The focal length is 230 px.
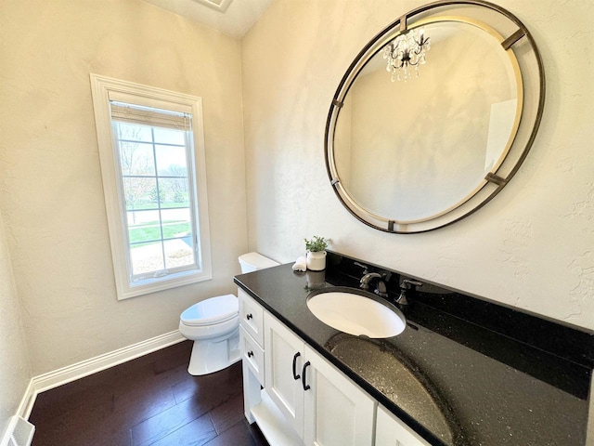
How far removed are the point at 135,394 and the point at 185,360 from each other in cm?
35

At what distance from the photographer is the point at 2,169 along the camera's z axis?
1314 mm

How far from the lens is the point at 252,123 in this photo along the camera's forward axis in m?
2.00

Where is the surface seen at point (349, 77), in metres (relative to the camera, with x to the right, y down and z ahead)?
(0.27, -0.75, 1.18)

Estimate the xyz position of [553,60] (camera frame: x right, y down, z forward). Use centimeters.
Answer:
(74, -47, 66)

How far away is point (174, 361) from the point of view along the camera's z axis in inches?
70.7

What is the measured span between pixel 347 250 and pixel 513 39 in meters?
1.02

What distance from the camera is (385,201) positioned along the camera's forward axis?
3.60ft

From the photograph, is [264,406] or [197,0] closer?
[264,406]

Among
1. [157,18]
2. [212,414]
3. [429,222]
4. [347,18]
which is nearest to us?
[429,222]

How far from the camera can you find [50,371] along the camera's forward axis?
1.56 m

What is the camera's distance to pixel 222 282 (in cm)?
222

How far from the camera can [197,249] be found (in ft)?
6.78

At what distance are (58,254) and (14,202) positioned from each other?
38 centimetres

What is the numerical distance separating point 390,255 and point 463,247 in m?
0.31

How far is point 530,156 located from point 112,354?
8.79 ft

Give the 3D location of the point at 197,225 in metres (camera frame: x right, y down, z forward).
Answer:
(-0.88, 0.02, 2.01)

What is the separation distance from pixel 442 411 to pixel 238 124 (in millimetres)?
2248

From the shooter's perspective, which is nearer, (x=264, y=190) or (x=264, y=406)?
(x=264, y=406)

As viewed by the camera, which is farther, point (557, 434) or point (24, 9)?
point (24, 9)

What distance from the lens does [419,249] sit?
1.00 metres

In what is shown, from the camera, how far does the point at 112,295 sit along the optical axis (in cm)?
172

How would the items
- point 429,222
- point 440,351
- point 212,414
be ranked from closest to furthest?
point 440,351, point 429,222, point 212,414
